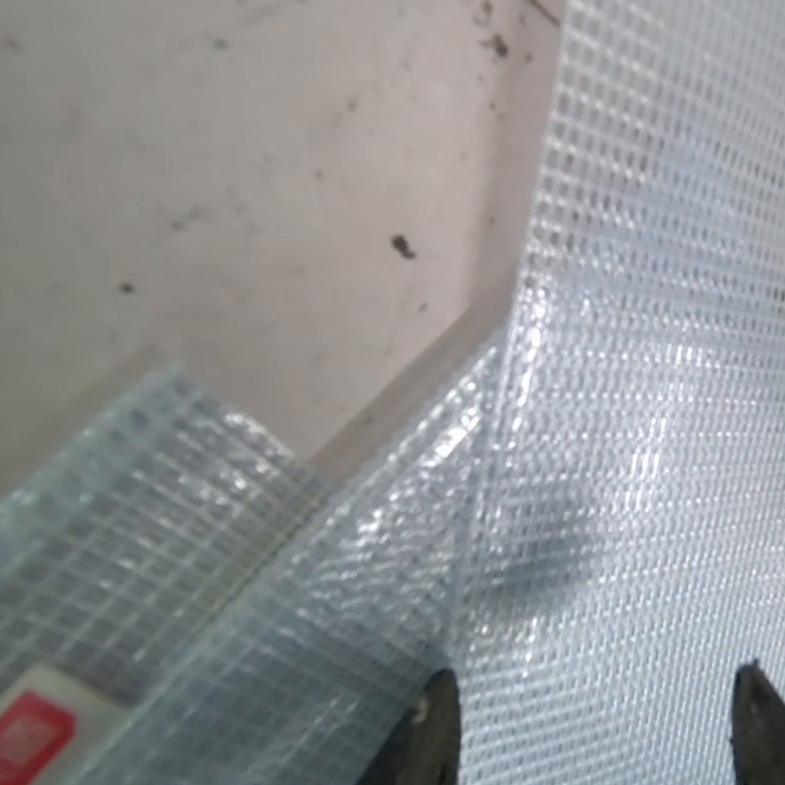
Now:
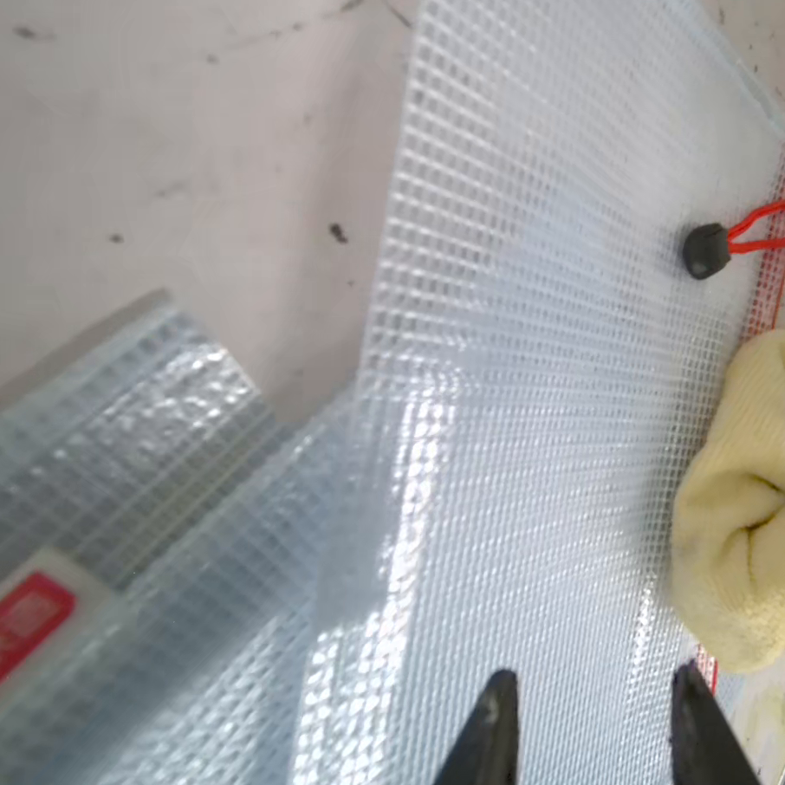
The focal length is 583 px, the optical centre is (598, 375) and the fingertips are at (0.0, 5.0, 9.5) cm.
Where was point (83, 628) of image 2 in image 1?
[88, 750]
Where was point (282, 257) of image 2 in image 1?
[334, 284]
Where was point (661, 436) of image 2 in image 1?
out of view
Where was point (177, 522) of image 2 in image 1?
[204, 617]
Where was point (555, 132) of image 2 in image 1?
[738, 54]
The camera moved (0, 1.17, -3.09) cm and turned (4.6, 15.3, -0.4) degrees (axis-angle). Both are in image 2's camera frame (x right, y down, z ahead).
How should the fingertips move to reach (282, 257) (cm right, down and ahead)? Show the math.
Same point in image 1: (334, 284)
Lens distortion: small
Without the rotation = (334, 284) rotated by (-4.6, -15.3, 0.4) degrees = (120, 317)
Parallax in x = 120 − 282 = -162 px
Pixels from centre = 120 − 598 = -478 px
Depth = (focal length × move right − pixels from centre × move ahead) / parallax = (583 × 0 − (-478) × (-3.09)) / (-162) = (0 − 1477.02) / (-162) = -1477.02 / (-162) = 9.1 cm
Right of the camera ≈ -5.0 cm
Down from the camera ≈ -1.7 cm
From the fingertips = (right, down, depth) − fingertips = (-5.0, -1.7, 9.1) − (0.0, 5.0, 9.5) = (-5.0, -6.7, -0.4) cm
Between the fingers? no
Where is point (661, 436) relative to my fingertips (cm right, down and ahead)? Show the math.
Same point in image 1: out of view, so can't triangulate
Estimated depth ≈ 18.9 cm
Right of the camera = (x − centre x) × depth / focal length = (661 − 598) × 18.9 / 583 = 2.0 cm
Down from the camera = (y − centre y) × depth / focal length = (436 − 375) × 18.9 / 583 = 2.0 cm
From the fingertips = (right, down, depth) − fingertips = (2.0, 2.0, 18.9) − (0.0, 5.0, 9.5) = (2.0, -3.0, 9.4) cm
Between the fingers? no
